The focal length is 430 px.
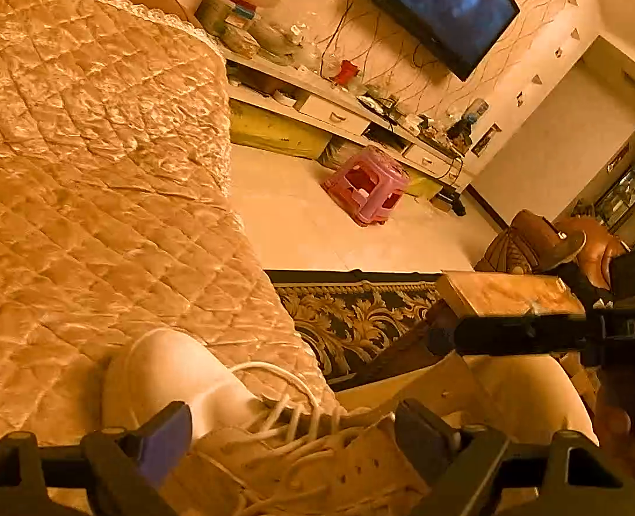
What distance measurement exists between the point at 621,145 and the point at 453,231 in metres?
2.317

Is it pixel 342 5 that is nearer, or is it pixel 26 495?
pixel 26 495

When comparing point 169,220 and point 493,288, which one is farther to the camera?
point 493,288

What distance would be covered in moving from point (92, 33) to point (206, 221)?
30.6cm

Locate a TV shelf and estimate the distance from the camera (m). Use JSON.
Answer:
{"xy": [318, 97], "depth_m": 1.838}

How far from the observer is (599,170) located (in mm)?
3537

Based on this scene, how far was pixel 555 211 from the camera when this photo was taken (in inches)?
148.46

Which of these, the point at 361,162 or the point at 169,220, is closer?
the point at 169,220

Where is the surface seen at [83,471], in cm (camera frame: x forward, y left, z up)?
(7.5, 5.1, -4.5)

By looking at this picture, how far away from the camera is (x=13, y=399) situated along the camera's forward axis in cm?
23.3

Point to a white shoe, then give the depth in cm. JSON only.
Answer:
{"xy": [185, 371], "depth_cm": 27.3}

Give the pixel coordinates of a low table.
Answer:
[504,292]

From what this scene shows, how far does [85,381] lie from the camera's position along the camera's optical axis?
0.281 m

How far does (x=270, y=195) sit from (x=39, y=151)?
3.932 ft

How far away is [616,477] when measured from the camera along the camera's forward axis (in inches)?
2.48

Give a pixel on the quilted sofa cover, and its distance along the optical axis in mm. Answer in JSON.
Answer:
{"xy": [28, 225], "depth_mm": 350}

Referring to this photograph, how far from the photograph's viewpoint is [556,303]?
3.909ft

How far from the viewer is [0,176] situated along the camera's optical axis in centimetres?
37.0

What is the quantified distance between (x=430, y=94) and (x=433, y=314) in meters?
2.350

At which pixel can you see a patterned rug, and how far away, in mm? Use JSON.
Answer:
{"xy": [347, 312], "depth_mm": 1326}

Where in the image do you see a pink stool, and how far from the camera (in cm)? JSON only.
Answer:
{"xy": [368, 184], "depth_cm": 191.8}

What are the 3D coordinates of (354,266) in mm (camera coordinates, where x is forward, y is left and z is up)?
(1603, -137, -32)

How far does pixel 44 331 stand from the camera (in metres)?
0.286
